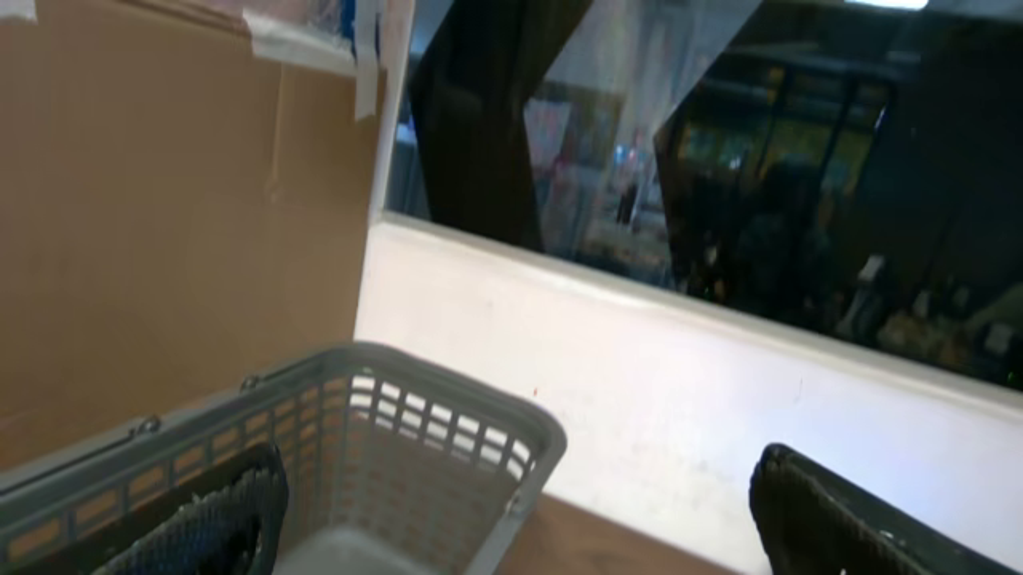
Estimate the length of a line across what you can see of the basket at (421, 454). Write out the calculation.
Real size: about 38.3 cm
Edge pixels: (45, 459), (558, 459)
Apparent size = 558 - 45 = 513 px
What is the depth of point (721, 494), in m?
0.771
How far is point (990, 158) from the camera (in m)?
0.632
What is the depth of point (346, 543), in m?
0.638
